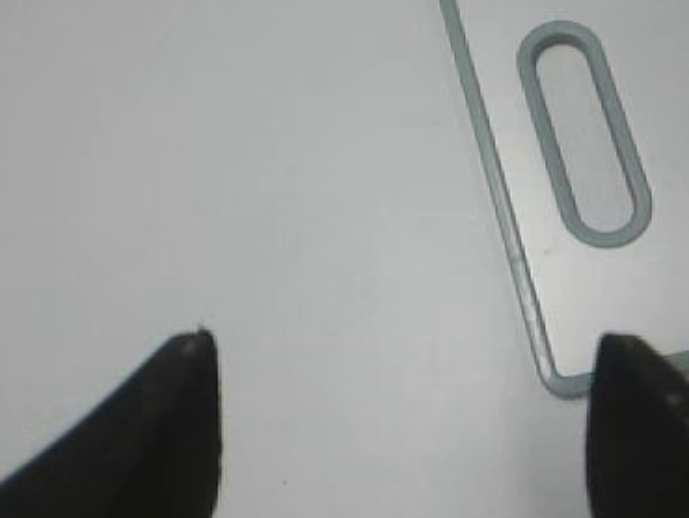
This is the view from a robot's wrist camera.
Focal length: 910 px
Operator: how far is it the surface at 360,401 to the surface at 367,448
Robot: 0.020 m
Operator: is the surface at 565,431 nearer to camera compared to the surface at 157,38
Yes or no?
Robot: Yes
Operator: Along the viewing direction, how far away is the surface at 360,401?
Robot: 0.425 m
